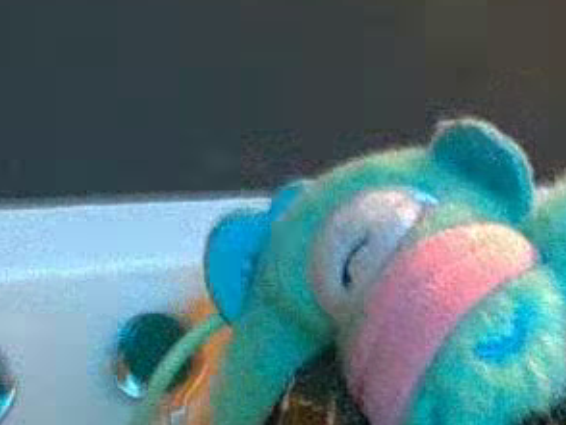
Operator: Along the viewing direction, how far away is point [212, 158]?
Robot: About 0.223m
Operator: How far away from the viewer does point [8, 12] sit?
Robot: About 0.204m
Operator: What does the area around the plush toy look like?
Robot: There is a smooth white surface beside it, with a plain dark gray area beyond.
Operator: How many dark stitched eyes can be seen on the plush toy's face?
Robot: One
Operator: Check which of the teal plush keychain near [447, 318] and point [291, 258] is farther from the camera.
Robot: Point [291, 258]
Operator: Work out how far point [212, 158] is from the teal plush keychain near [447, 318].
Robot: About 0.148m
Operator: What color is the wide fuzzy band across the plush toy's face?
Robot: Pink
